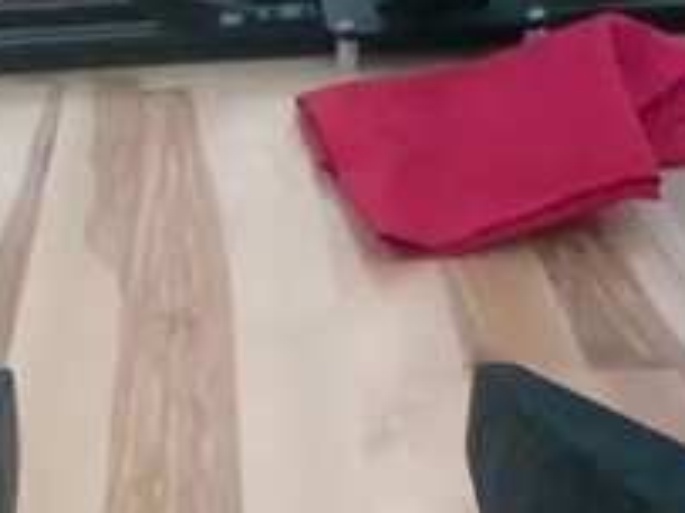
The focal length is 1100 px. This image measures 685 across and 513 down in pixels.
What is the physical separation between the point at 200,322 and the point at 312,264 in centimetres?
6.1

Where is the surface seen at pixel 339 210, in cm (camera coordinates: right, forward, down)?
(-0.4, 51.8, -2.1)

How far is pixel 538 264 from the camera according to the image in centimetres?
48.8

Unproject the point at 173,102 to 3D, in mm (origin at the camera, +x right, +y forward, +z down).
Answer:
(-96, 609, -86)

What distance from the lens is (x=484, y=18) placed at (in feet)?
2.123

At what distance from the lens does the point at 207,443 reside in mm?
392

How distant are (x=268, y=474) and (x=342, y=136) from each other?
0.701 ft

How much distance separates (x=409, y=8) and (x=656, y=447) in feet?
1.916

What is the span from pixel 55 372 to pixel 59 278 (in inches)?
2.49

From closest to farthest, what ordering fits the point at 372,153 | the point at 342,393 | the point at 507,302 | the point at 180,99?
the point at 342,393
the point at 507,302
the point at 372,153
the point at 180,99

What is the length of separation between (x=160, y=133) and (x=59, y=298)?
14.9 cm

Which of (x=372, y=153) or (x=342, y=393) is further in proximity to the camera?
(x=372, y=153)

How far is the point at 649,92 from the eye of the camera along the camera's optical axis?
57.4 centimetres

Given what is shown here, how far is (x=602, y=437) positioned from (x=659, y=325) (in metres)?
0.377

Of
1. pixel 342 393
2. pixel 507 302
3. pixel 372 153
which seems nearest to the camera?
pixel 342 393

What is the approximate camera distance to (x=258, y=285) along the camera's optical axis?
0.469 m

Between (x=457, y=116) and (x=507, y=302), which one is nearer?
(x=507, y=302)

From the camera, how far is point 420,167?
0.525m

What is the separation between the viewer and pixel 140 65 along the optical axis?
2.133 ft

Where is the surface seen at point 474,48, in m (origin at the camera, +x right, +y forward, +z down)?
(0.073, 0.652, -0.120)

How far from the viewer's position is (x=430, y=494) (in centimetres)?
37.8

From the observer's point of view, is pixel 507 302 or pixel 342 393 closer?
pixel 342 393

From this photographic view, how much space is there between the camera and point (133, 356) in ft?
1.406
